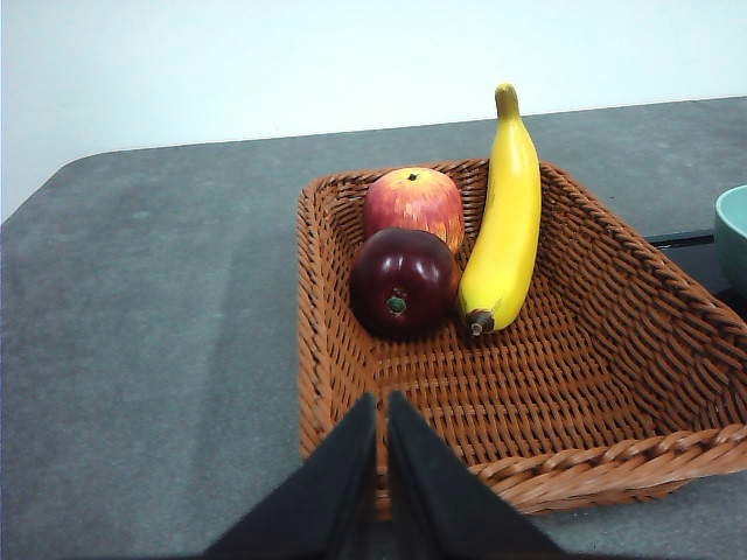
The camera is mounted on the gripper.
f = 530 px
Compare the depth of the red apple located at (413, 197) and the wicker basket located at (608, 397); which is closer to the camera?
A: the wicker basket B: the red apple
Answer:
A
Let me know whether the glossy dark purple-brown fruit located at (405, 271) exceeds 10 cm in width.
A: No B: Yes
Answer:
A
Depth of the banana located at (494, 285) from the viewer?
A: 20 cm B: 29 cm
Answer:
B
